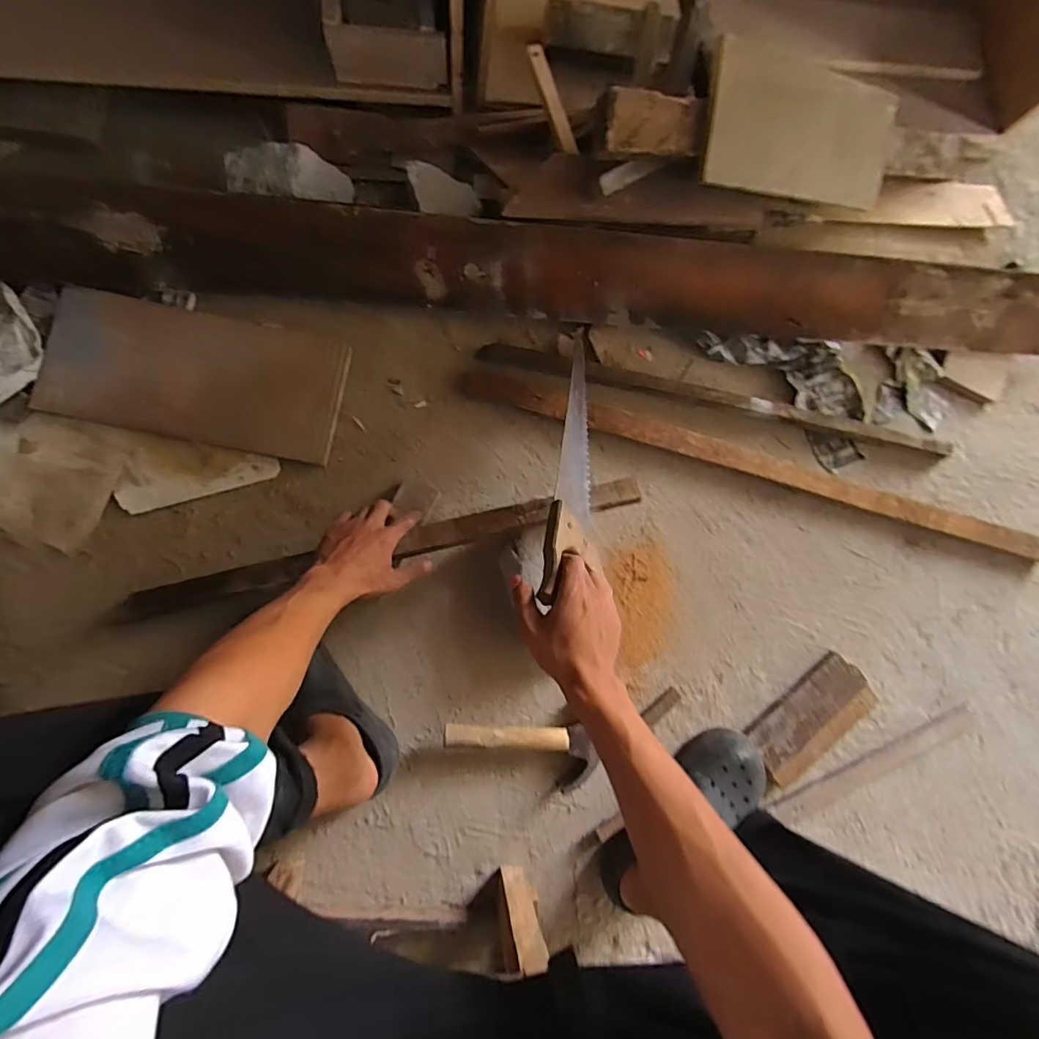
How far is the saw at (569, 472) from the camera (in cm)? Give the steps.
Edge pixels: (583, 334), (544, 608)
Actual span ≈ 32.9 cm
Apparent span = √((583 − 544)² + (608 − 334)²) = 277 px
Focal length ≈ 490 px
Depth = focal length × actual span / apparent span = 490 × 32.9 / 277 = 58.2 cm
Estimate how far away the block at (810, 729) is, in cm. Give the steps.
Edge pixels: (763, 762), (861, 671)
Actual span ≈ 20.0 cm
Apparent span = √((861 − 763)² + (762 − 671)²) = 134 px
Depth = focal length × actual span / apparent span = 490 × 20.0 / 134 = 73.1 cm
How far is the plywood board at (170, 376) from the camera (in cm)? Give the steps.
Edge pixels: (44, 348), (341, 407)
Actual span ≈ 41.2 cm
Apparent span = √((341 − 44)² + (407 − 348)²) = 303 px
Depth = focal length × actual span / apparent span = 490 × 41.2 / 303 = 66.6 cm
